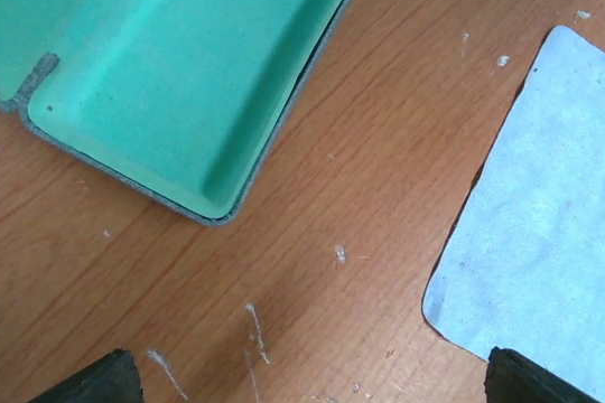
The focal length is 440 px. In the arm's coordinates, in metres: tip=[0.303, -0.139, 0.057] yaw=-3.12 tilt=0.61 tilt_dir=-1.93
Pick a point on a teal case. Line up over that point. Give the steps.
Teal case: at (160, 64)
Spot straight below the gripper: (274, 343)
Gap right in the picture ≈ -0.038 m
Gap up in the picture ≈ 0.090 m
Picture right, in the arm's axes = (cos(yaw), sin(yaw)) = (cos(-3.12), sin(-3.12)) = (-1.000, -0.022)
Picture up, in the arm's axes = (-sin(yaw), cos(yaw)) = (0.022, -1.000)
Move = gap right × picture right + gap up × picture up = -0.038 × (-1.000, -0.022) + 0.090 × (0.022, -1.000) = (0.040, -0.089) m
Goal = tip + move = (0.303, -0.139) + (0.040, -0.089) = (0.343, -0.228) m
Distance to move = √(0.040² + (-0.089)²) = 0.098 m
Lined up to begin with (within 0.02 m)? 0.098 ≥ 0.02, so no
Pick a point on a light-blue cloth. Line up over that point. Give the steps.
Light-blue cloth: at (551, 272)
Spot straight below the gripper: (274, 343)
Gap right in the picture ≈ 0.108 m
Gap up in the picture ≈ 0.022 m
Picture right, in the arm's axes = (cos(yaw), sin(yaw)) = (cos(-3.12), sin(-3.12)) = (-1.000, -0.022)
Picture up, in the arm's axes = (-sin(yaw), cos(yaw)) = (0.022, -1.000)
Move = gap right × picture right + gap up × picture up = 0.108 × (-1.000, -0.022) + 0.022 × (0.022, -1.000) = (-0.108, -0.024) m
Goal = tip + move = (0.303, -0.139) + (-0.108, -0.024) = (0.195, -0.163) m
Distance to move = √((-0.108)² + (-0.024)²) = 0.111 m
Lined up to begin with (within 0.02 m)? 0.111 ≥ 0.02, so no
